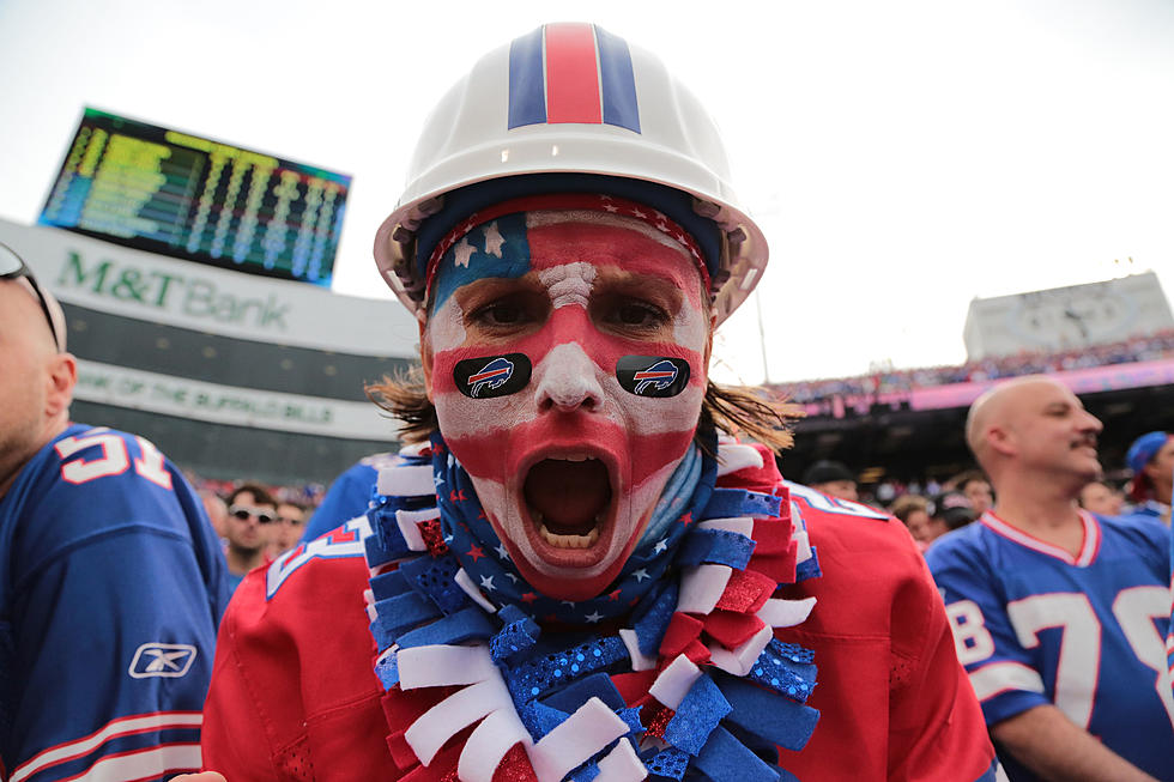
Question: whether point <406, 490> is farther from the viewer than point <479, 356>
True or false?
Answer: true

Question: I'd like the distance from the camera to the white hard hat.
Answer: Maybe 0.480 m.

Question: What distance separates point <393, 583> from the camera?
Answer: Roughly 0.485 m from the viewpoint.

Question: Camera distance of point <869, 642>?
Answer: 0.457 m, roughly.

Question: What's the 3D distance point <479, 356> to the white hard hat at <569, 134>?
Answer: About 0.147 m.

